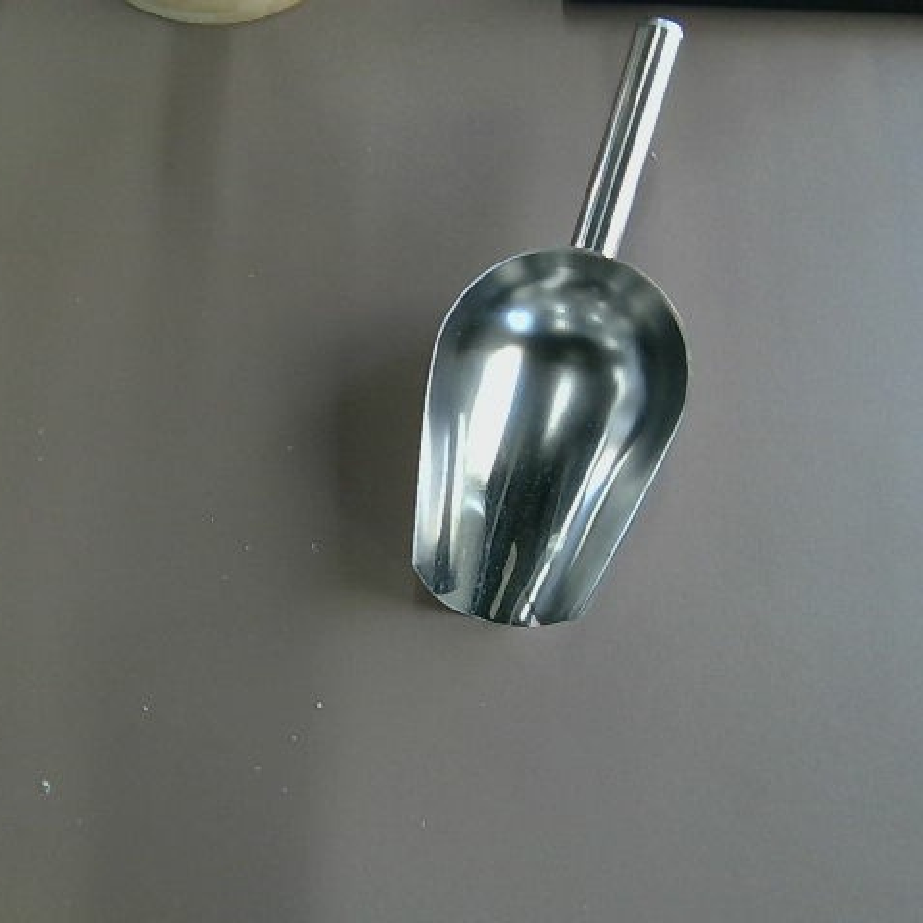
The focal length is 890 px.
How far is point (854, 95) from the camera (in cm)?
38.8
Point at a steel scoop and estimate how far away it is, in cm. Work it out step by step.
Position in the image: (558, 375)
Edge pixels: (455, 305), (682, 333)
Apparent span = √((682 - 455)² + (333 - 305)²) = 229 px
Physical span ≈ 8.5 cm
Distance from the camera = focal length · physical span / apparent span = 890 · 8.5 / 229 = 33.0 cm
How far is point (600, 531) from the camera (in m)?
0.341
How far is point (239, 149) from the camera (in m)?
0.391
